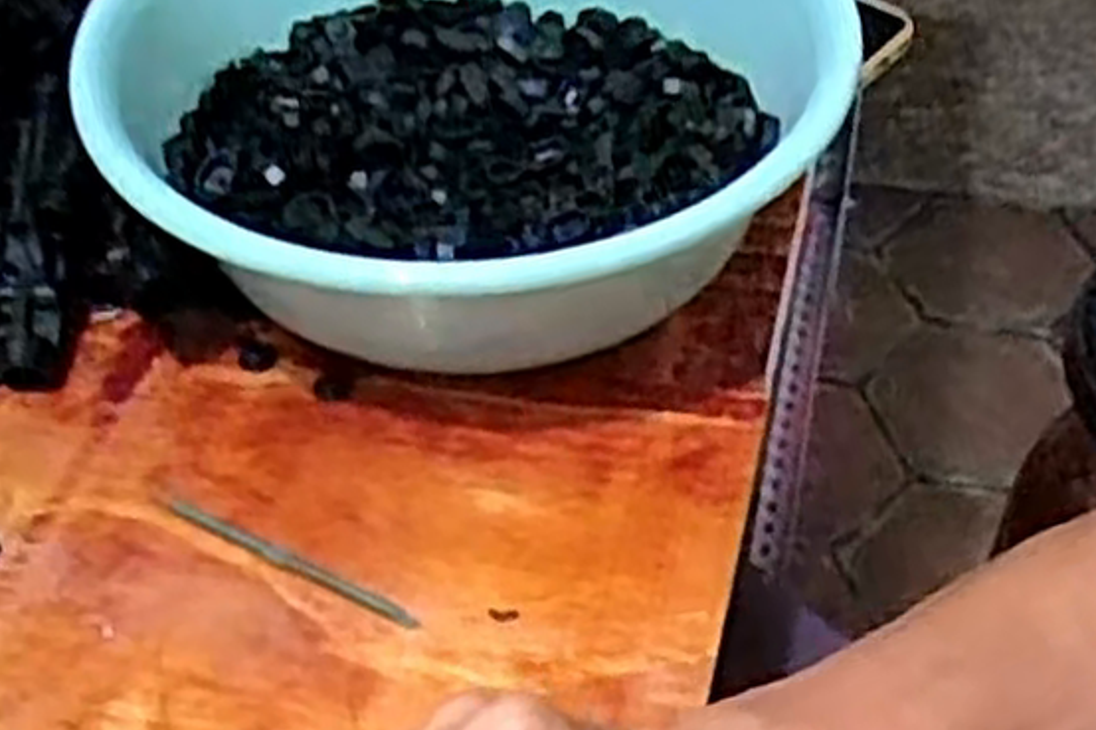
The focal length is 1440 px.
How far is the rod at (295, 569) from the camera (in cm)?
51.7
